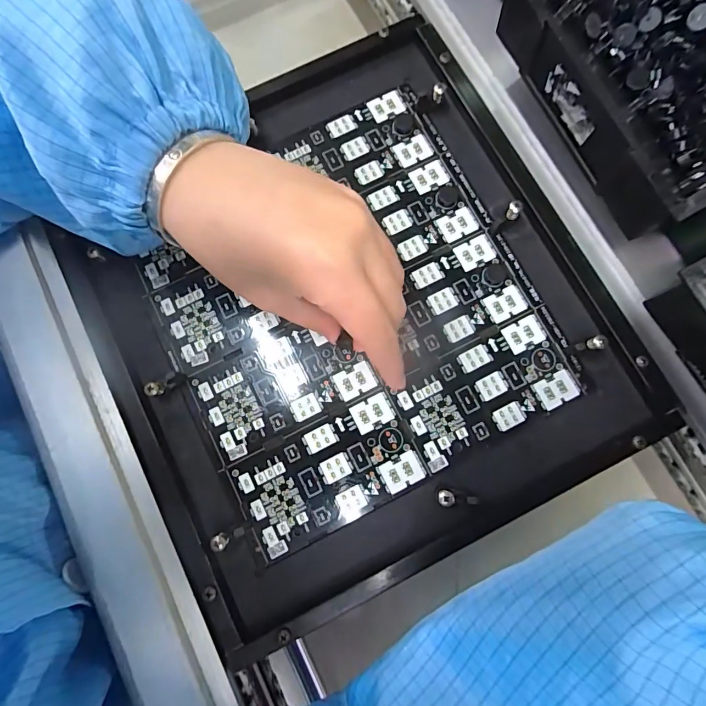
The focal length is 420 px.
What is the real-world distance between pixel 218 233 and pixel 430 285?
129 mm

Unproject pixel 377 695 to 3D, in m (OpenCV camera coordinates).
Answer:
(0.010, 0.141, 0.173)

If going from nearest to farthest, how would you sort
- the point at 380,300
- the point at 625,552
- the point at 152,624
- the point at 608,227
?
the point at 625,552, the point at 380,300, the point at 152,624, the point at 608,227

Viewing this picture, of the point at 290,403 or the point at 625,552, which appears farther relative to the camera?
the point at 290,403

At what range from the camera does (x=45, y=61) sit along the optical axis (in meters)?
0.143

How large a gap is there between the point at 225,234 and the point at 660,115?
24.0cm

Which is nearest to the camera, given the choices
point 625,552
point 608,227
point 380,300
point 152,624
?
point 625,552

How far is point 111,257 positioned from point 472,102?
0.809ft

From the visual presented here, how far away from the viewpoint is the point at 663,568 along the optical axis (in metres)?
0.118

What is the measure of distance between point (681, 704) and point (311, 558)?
0.159m

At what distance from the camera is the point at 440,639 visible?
165 mm

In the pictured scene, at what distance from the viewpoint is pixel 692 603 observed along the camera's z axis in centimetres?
10.8

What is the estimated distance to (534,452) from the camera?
0.760ft

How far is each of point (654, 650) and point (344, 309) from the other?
14.1cm

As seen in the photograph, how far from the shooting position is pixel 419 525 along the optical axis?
8.88 inches

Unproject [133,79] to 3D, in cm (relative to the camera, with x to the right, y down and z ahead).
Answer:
(-8.1, -10.1, 15.4)

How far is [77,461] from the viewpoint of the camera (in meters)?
0.227

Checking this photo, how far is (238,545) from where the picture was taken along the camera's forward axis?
0.740 ft

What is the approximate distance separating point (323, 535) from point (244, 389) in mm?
92

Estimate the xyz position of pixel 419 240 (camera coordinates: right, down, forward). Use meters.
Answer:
(0.040, -0.068, 0.255)

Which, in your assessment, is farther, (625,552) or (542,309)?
(542,309)

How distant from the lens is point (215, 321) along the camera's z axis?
24.9cm

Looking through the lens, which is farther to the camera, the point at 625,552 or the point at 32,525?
the point at 32,525
